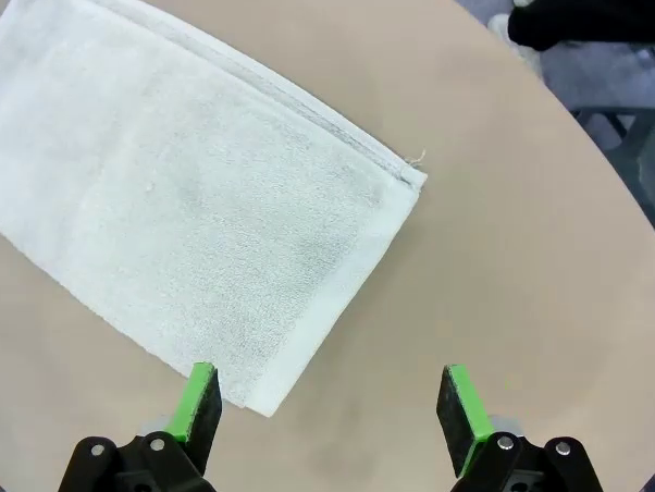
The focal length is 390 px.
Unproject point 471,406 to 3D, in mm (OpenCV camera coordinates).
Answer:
(42, 47, 103)

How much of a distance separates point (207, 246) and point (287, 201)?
0.182 ft

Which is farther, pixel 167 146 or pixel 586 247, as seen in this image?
pixel 586 247

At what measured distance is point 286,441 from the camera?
25.1 centimetres

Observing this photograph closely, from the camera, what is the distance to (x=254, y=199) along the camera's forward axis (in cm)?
22.6

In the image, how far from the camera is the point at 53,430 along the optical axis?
246 mm

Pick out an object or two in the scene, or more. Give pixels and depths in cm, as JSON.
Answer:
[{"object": "towel", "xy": [190, 207], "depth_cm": 22.5}]

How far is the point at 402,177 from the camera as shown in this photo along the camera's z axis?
22.7cm

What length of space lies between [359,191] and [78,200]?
0.594ft

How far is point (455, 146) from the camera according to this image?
8.90 inches

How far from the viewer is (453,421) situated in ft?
0.36

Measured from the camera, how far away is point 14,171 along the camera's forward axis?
21.5 centimetres

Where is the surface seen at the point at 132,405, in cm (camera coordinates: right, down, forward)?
(-14.1, 11.4, 24.3)

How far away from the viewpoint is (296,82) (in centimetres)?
21.7

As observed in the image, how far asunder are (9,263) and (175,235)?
146 mm

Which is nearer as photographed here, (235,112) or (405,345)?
(235,112)

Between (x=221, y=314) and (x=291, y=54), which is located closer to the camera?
(x=291, y=54)

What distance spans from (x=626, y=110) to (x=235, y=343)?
1.14m
